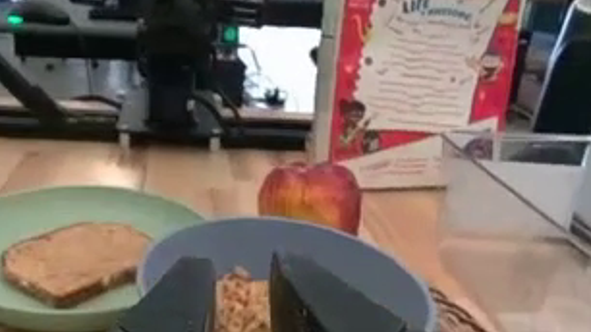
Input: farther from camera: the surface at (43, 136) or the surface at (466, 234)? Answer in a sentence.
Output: Looking at the surface at (43, 136) and the surface at (466, 234), the one further back is the surface at (43, 136).
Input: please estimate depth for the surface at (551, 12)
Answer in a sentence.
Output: From the lens, the surface at (551, 12) is about 489.3 centimeters away.
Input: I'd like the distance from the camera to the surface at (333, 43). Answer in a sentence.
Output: The camera sees the surface at (333, 43) at a depth of 61.3 centimeters.
